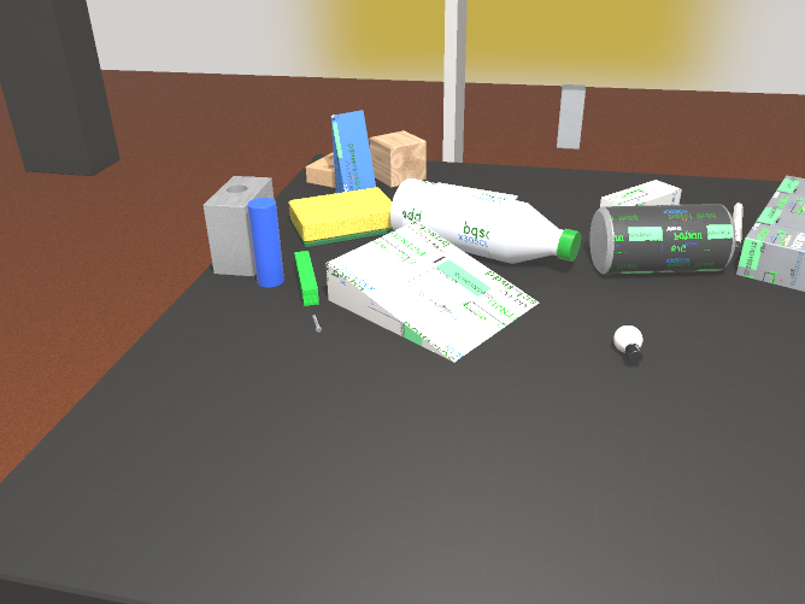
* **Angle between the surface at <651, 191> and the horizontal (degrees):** 1 deg
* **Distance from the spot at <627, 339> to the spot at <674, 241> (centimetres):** 14.6 cm
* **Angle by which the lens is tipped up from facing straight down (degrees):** 59 deg
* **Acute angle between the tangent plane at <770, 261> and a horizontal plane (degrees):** 90 deg
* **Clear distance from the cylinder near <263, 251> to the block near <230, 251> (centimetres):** 0.8 cm
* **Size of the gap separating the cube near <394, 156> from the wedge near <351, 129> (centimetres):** 2.4 cm
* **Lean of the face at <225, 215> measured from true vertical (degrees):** 0 deg
